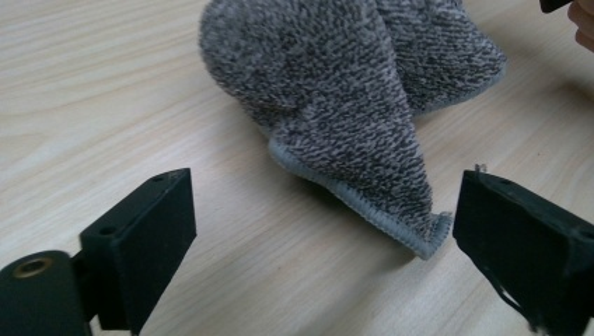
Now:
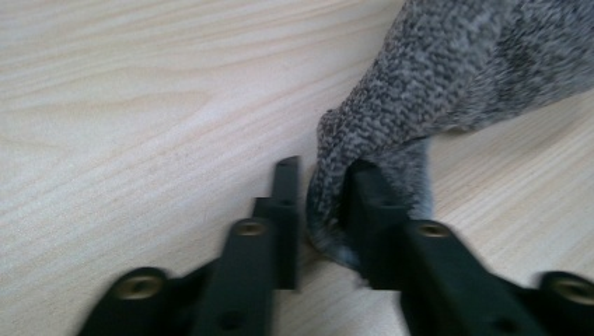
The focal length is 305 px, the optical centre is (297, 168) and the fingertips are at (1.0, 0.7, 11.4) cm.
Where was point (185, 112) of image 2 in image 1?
[16, 156]
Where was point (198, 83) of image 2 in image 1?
[36, 124]
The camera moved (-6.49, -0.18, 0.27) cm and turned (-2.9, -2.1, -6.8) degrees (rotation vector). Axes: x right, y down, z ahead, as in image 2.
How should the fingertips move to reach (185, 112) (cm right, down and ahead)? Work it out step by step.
Match in image 1: (16, 156)
Lens distortion: small
With the camera's turn undone = (16, 156) rotated by (2.9, 2.1, 6.8) degrees = (39, 109)
Parallax in x = 39 - 185 = -146 px
Pixels from centre = 39 - 297 = -258 px
Depth = (focal length · move right - pixels from centre · move ahead) / parallax = (305 · (-6.49) - (-258) · 0.27) / (-146) = (-1979.45 - (-69.66)) / (-146) = -1909.79 / (-146) = 13.1 cm
Right of the camera = (x - centre x) · depth / focal length = (185 - 297) · 13.1 / 305 = -4.8 cm
Down from the camera = (y - centre y) · depth / focal length = (112 - 168) · 13.1 / 305 = -2.4 cm
From the fingertips = (right, down, depth) - fingertips = (-4.8, -2.4, 13.1) - (1.0, 0.7, 11.4) = (-5.8, -3.1, 1.7) cm
Is that point where the fingertips would close? no
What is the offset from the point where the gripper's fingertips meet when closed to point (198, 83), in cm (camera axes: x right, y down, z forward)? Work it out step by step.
Match in image 1: (36, 124)
Lens distortion: small
With the camera's turn undone = (36, 124) rotated by (2.9, 2.1, 6.8) degrees = (60, 80)
Parallax in x = 60 - 198 = -138 px
Pixels from centre = 60 - 297 = -237 px
Depth = (focal length · move right - pixels from centre · move ahead) / parallax = (305 · (-6.49) - (-237) · 0.27) / (-138) = (-1979.45 - (-63.99)) / (-138) = -1915.46 / (-138) = 13.9 cm
Right of the camera = (x - centre x) · depth / focal length = (198 - 297) · 13.9 / 305 = -4.5 cm
Down from the camera = (y - centre y) · depth / focal length = (83 - 168) · 13.9 / 305 = -3.9 cm
From the fingertips = (right, down, depth) - fingertips = (-4.5, -3.9, 13.9) - (1.0, 0.7, 11.4) = (-5.5, -4.6, 2.5) cm
Is that point where the fingertips would close? no
